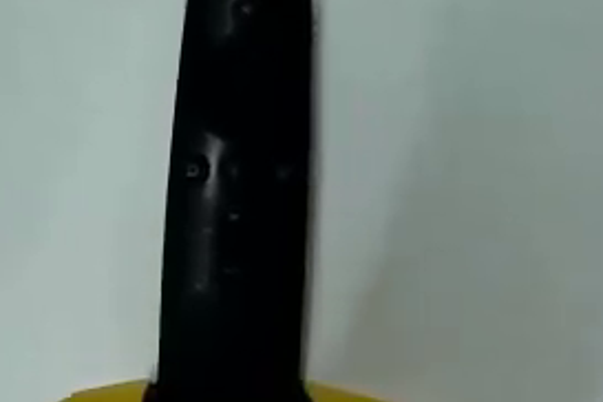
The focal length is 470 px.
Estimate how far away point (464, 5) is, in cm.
14.1
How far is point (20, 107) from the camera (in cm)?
14.1
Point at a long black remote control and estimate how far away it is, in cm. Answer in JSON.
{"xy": [228, 396], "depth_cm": 10.3}
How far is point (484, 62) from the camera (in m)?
0.14
